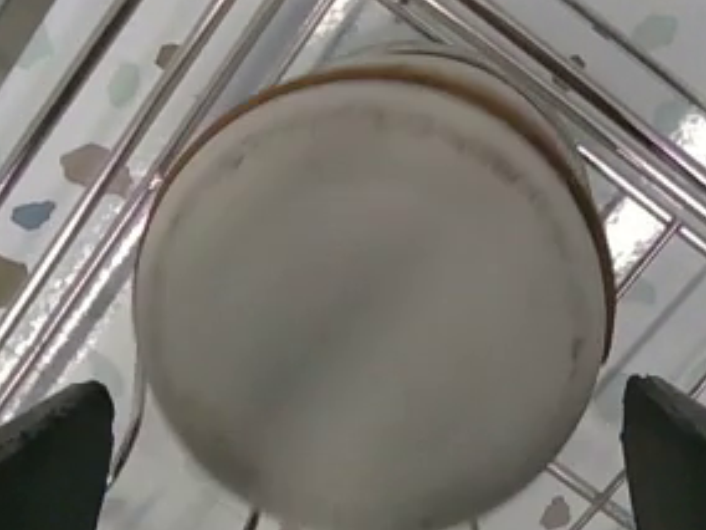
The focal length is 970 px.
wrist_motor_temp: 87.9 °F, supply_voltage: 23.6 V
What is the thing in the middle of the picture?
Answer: A round, pale object with a brown rim
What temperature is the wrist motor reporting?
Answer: The wrist motor is reporting 87.9 °F.
How far is the spot at x=326, y=250 from the point located at x=371, y=287 in mm? Use a full sentence.
Answer: The 3D distance between the spot at x=326, y=250 and the point located at x=371, y=287 comes to 8 mm.
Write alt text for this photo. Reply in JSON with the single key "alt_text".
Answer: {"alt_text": "Close view from a gripper of a round, pale object on a shiny wire rack, over a white surface with colored speckles."}
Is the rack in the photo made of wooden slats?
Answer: No, it's made of shiny metal wires.
